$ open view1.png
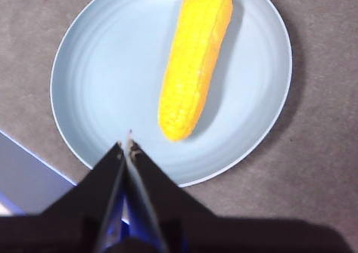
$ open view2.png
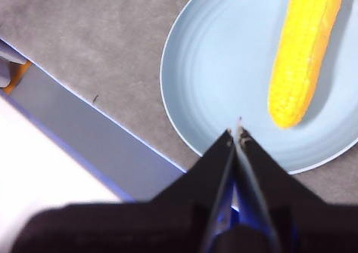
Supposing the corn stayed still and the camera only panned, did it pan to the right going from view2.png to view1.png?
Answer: yes
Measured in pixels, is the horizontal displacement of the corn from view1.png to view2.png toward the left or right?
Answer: right
